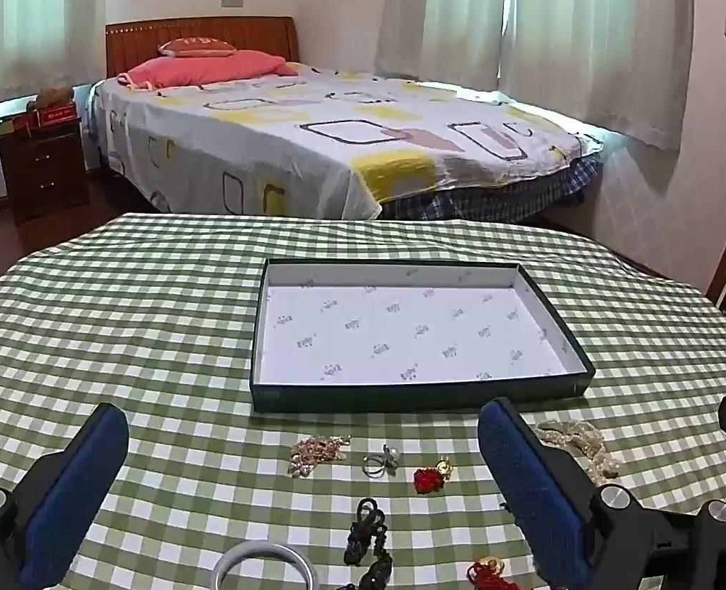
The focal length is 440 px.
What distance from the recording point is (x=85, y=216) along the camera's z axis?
5.808ft

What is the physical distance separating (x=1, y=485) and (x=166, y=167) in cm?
127.5

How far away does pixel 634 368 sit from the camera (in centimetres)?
44.8

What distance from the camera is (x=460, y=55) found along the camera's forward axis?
1.850 meters

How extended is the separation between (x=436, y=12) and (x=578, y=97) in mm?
830

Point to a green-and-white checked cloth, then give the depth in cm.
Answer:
(84, 321), 42.2 cm

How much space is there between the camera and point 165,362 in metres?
0.390

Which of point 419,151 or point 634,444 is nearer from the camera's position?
point 634,444

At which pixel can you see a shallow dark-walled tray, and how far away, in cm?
[421,394], 36.1 cm

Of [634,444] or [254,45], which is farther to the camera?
[254,45]

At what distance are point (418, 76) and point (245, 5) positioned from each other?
1.363 m

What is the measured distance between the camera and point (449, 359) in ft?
1.437

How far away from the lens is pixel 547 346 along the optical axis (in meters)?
0.470

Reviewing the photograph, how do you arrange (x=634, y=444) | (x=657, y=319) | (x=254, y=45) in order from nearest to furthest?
(x=634, y=444), (x=657, y=319), (x=254, y=45)

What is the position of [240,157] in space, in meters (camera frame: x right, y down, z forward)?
(-0.285, -0.325, 0.967)

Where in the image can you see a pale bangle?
[265,589]

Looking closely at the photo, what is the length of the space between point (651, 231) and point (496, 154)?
1.015 metres

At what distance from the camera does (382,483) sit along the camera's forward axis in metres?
0.311

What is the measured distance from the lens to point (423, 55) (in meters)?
1.976

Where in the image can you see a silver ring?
(380, 461)

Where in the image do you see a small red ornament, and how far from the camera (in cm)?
(429, 477), 30.8 cm

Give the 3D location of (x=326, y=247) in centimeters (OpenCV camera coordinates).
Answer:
(-5.1, -6.8, 62.1)

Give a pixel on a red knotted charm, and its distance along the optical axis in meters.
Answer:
(497, 580), 0.239 meters
